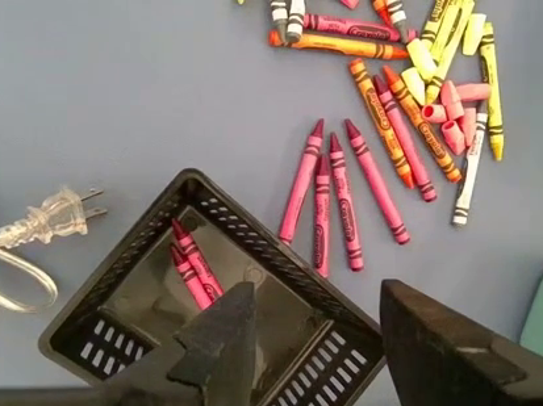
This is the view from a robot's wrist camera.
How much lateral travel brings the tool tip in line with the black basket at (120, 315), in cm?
10.3 cm left
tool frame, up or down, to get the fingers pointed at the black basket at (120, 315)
Down
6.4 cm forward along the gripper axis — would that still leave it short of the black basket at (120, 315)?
Yes
